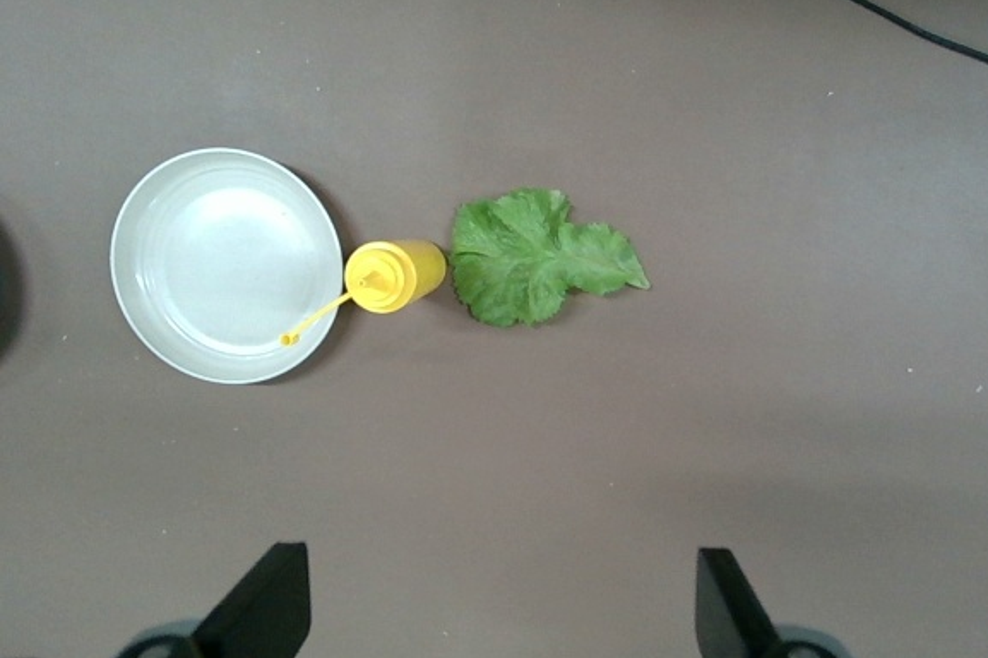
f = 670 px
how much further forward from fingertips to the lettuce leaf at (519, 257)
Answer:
41.1 centimeters.
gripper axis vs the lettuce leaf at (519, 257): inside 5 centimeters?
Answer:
No.
